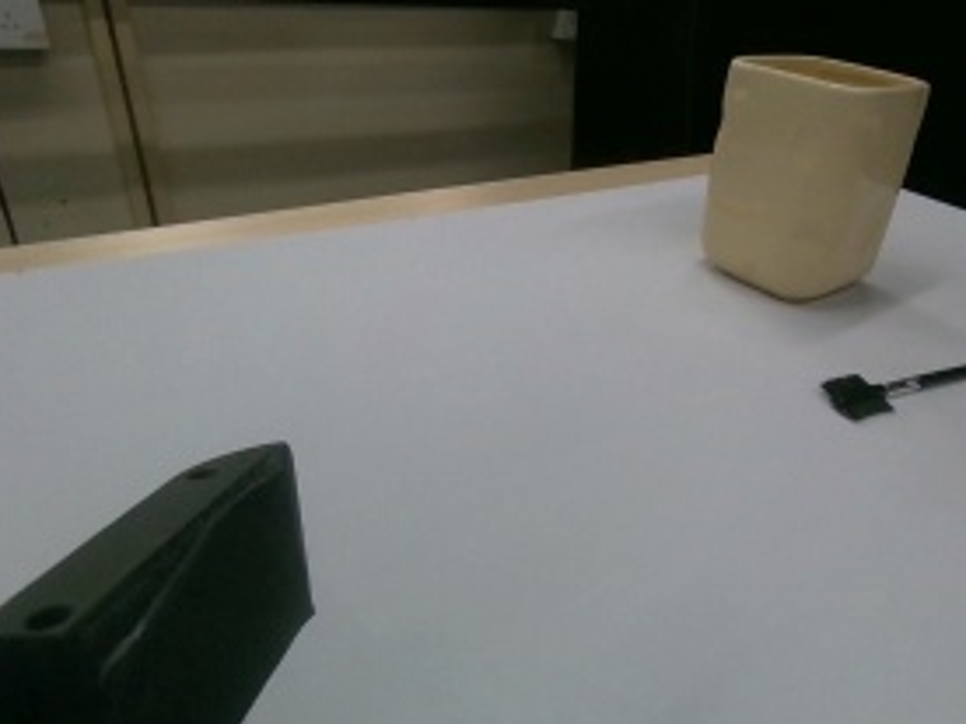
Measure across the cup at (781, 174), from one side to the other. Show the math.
True span ≈ 9.9 cm
Edge pixels: (713, 161), (898, 198)
Span in the image = sqrt((898 - 713)^2 + (198 - 161)^2) = 189 px
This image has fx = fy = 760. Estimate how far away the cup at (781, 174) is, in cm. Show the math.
Depth = focal length * true span / span in the image = 760 * 9.9 / 189 = 39.8 cm
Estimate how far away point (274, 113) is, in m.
1.429
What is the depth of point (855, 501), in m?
0.269
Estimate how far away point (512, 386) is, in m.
0.312
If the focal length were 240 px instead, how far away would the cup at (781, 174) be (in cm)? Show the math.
Depth = focal length * true span / span in the image = 240 * 9.9 / 189 = 12.6 cm
